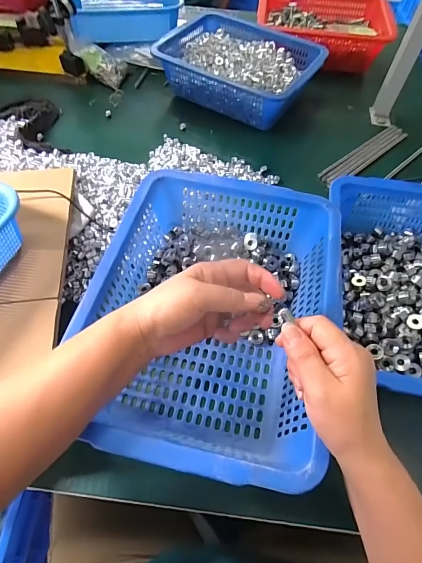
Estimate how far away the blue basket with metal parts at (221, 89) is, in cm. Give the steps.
Endpoints: (152, 44), (294, 100)
Real size ~ 33.1 cm
Size in pixels = sqrt((294 - 152)**2 + (100 - 44)**2) = 153 px
Focal length ~ 350 px
Depth = focal length * real size / size in pixels = 350 * 33.1 / 153 = 75.7 cm
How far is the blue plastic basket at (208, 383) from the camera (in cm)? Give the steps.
Endpoints: (210, 174), (212, 479)
Real size ~ 38.1 cm
Size in pixels = sqrt((212 - 210)**2 + (479 - 174)**2) = 305 px
Depth = focal length * real size / size in pixels = 350 * 38.1 / 305 = 43.7 cm
